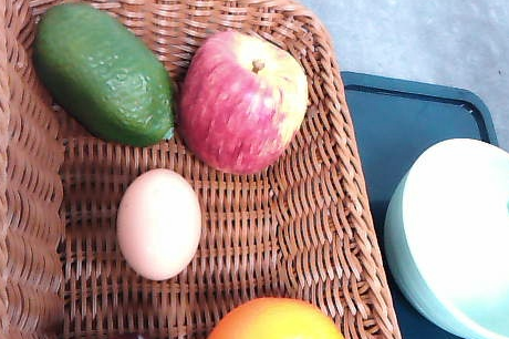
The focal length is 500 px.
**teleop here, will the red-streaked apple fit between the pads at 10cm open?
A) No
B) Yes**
B) Yes

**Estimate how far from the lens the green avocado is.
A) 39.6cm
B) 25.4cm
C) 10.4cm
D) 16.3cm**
B) 25.4cm

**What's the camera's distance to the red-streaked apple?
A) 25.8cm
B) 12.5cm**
A) 25.8cm

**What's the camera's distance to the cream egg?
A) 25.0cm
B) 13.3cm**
A) 25.0cm

